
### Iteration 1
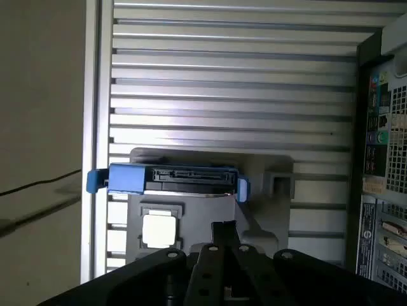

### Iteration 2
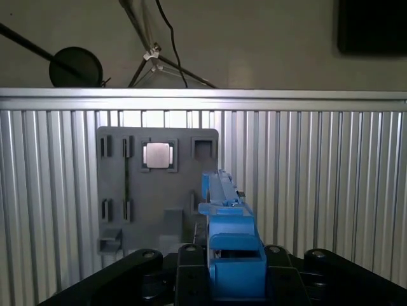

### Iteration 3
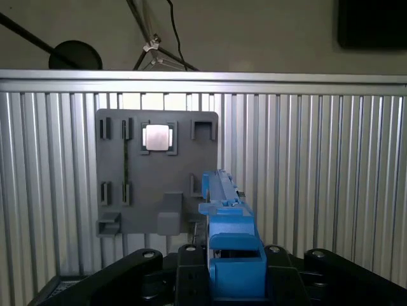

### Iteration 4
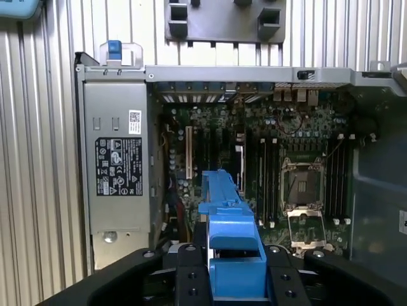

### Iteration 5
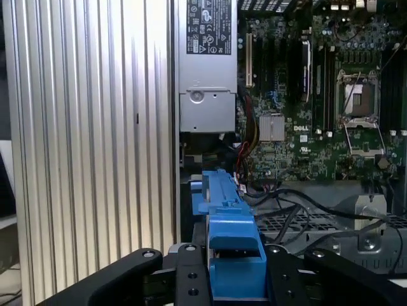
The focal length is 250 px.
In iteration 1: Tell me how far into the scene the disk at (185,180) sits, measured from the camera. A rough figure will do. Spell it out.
nineteen centimetres
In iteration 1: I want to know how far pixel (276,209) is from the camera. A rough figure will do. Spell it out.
thirty-four centimetres
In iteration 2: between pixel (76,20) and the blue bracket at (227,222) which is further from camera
pixel (76,20)
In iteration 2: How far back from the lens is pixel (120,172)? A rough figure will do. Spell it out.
forty-three centimetres
